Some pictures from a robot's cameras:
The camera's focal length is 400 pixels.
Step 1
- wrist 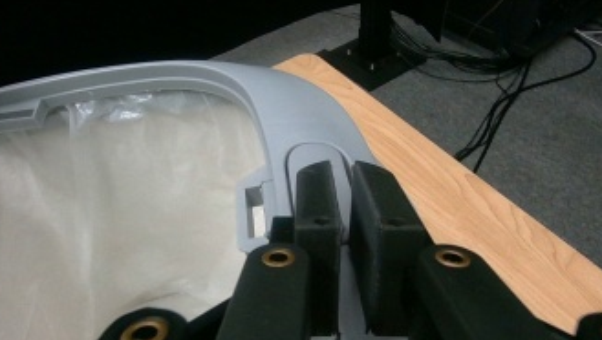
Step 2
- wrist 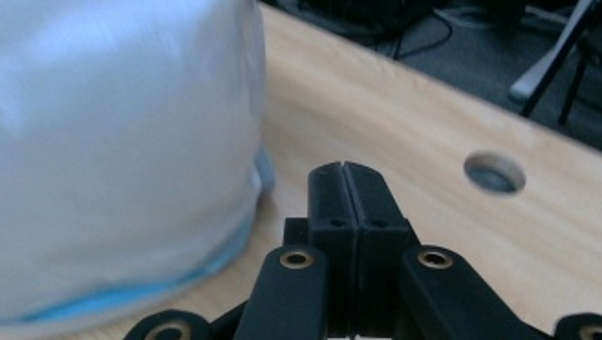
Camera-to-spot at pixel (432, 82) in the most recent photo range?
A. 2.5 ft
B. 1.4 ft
B. 1.4 ft
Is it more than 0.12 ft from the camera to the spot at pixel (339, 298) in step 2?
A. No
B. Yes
B. Yes
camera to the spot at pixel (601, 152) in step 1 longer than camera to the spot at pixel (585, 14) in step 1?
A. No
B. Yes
A. No
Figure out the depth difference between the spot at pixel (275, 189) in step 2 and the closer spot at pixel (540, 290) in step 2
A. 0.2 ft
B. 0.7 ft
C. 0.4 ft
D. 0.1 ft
A. 0.2 ft
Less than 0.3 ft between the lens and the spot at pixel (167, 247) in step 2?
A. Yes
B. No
B. No
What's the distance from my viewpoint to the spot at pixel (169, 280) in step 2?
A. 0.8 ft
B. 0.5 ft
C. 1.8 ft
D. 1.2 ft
A. 0.8 ft
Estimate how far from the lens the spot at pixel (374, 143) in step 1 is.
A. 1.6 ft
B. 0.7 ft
A. 1.6 ft
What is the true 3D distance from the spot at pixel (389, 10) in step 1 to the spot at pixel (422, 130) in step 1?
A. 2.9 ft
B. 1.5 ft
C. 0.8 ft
B. 1.5 ft
